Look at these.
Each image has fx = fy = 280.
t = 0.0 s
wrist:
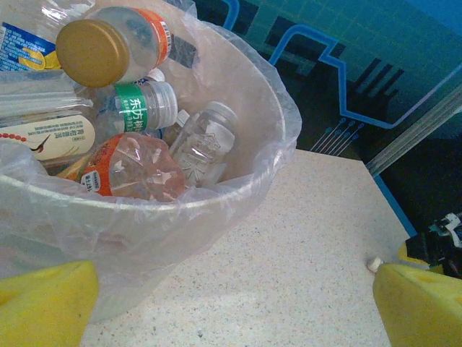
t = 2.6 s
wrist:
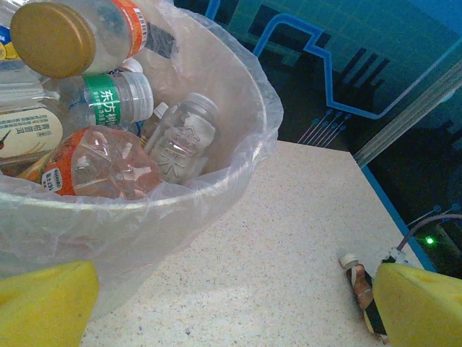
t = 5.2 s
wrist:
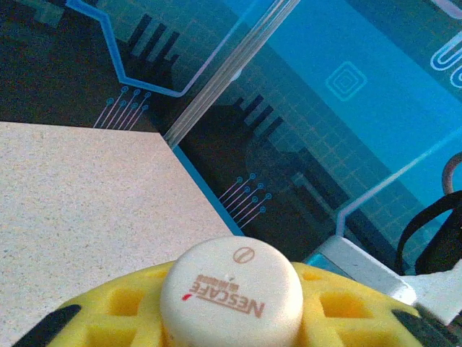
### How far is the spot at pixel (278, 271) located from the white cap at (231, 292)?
about 13 mm

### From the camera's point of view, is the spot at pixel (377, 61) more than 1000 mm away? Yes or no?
no

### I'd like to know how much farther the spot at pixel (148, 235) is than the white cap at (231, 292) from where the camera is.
about 506 mm

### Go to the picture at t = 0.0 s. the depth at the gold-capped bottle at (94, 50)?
about 170 mm

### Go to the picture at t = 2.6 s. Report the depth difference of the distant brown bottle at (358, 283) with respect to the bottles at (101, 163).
about 381 mm

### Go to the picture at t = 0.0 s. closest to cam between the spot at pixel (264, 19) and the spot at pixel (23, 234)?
the spot at pixel (23, 234)

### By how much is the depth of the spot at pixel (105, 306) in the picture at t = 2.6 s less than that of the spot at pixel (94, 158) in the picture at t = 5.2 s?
299 mm

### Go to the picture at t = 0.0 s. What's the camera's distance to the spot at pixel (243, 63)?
about 293 mm

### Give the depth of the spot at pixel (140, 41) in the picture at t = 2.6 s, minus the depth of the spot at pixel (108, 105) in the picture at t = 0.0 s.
56 mm

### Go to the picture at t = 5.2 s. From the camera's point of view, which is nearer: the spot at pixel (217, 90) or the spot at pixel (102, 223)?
the spot at pixel (102, 223)

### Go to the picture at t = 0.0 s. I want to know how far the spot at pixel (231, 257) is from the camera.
about 485 mm

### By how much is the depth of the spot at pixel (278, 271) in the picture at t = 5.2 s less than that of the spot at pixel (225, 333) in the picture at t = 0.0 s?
337 mm

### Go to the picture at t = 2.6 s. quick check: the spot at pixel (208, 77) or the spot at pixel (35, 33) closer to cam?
the spot at pixel (35, 33)

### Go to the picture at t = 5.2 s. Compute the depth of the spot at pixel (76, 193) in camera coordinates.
about 515 mm

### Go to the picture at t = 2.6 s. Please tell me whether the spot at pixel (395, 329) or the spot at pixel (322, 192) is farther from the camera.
the spot at pixel (322, 192)

